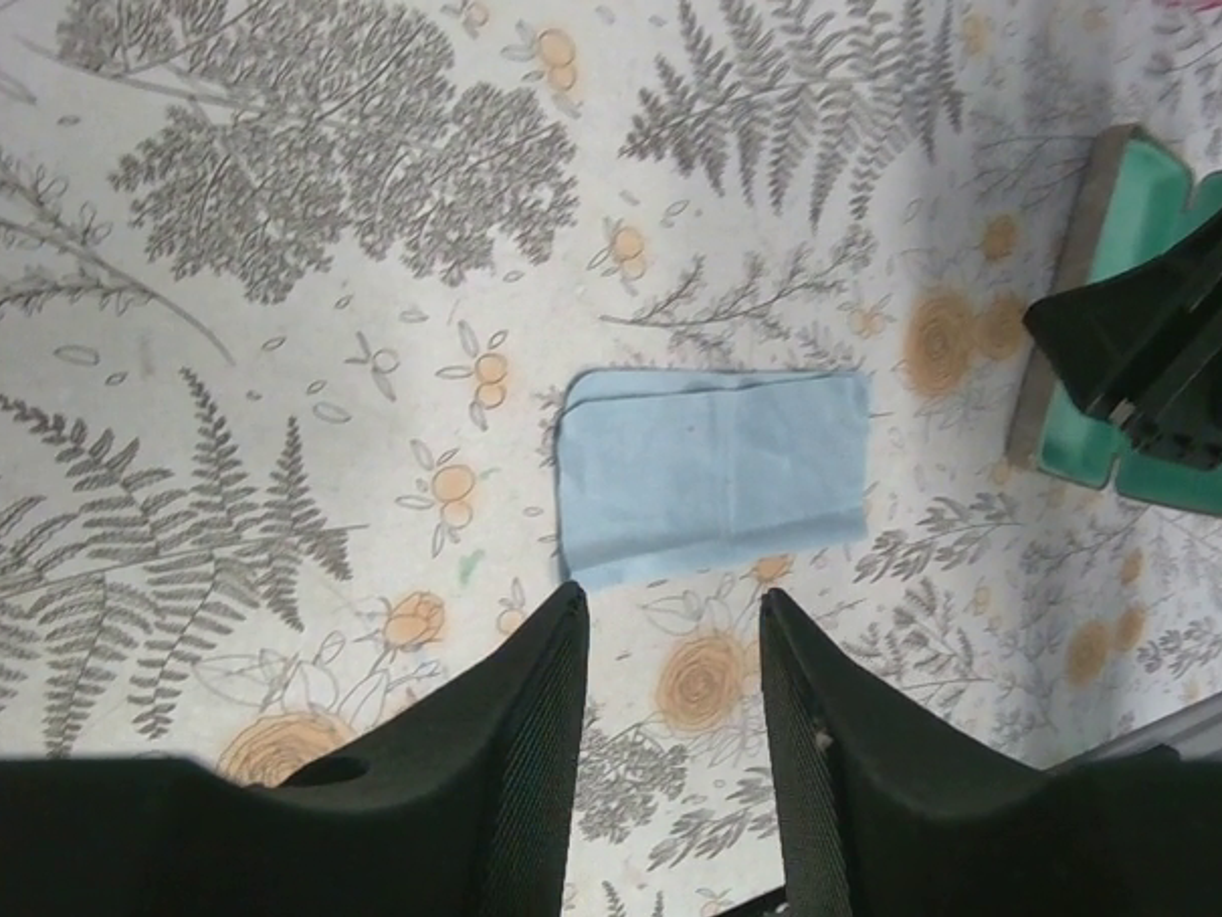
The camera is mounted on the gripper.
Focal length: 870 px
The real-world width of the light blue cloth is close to 2.8 in.
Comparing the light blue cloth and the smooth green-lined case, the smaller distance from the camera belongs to the light blue cloth.
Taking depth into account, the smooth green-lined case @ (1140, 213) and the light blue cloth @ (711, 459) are 10.0 in apart.
